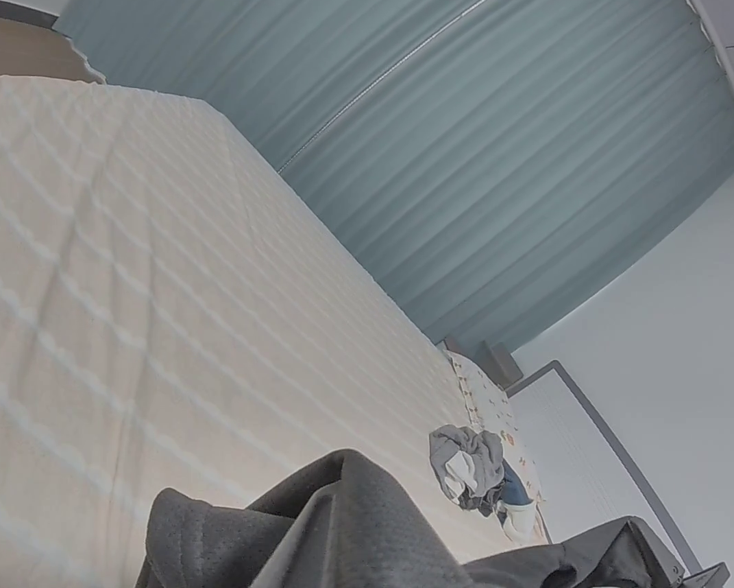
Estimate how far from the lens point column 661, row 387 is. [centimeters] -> 124.3cm
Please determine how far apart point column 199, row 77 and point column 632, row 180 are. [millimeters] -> 2381mm
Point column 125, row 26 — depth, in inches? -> 54.0in
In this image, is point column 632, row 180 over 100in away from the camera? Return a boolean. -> false
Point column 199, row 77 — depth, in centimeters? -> 151.2cm
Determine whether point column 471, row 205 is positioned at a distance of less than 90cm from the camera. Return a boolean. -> false
